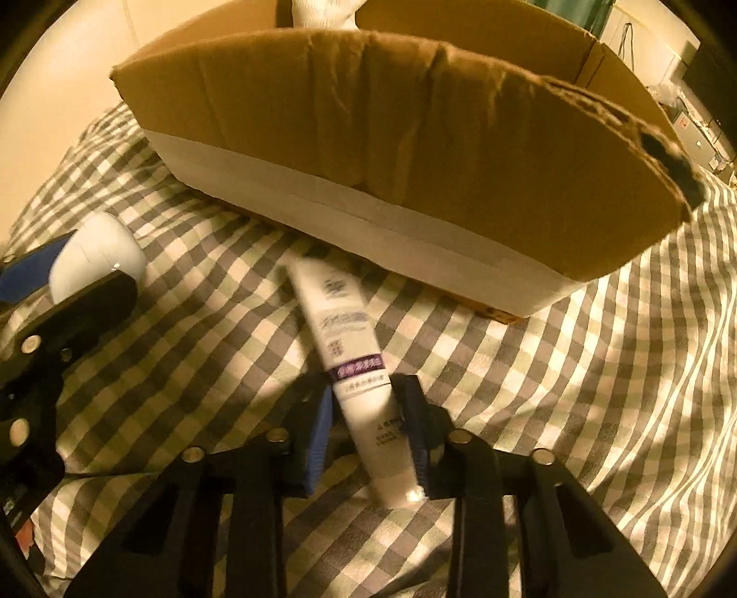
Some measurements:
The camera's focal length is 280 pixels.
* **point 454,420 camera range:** 11.4 cm
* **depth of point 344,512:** 9.4 cm
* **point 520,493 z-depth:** 6.1 cm
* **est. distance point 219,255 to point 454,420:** 14.5 cm
